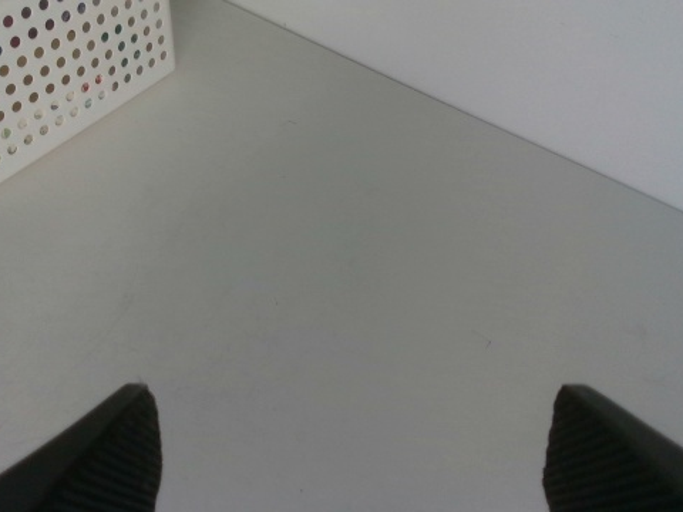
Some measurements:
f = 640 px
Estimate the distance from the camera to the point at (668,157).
0.509 m from the camera.
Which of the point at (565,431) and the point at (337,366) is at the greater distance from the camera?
I think the point at (337,366).
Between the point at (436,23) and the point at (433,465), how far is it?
About 0.371 m apart.
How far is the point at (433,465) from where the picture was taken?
0.371 m, roughly.
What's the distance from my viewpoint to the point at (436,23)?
Depth: 0.558 m.
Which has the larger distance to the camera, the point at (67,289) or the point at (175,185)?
The more distant is the point at (175,185).
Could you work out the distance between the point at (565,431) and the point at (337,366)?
Estimated: 0.309 m.
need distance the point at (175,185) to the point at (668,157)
Close to 0.389 m.
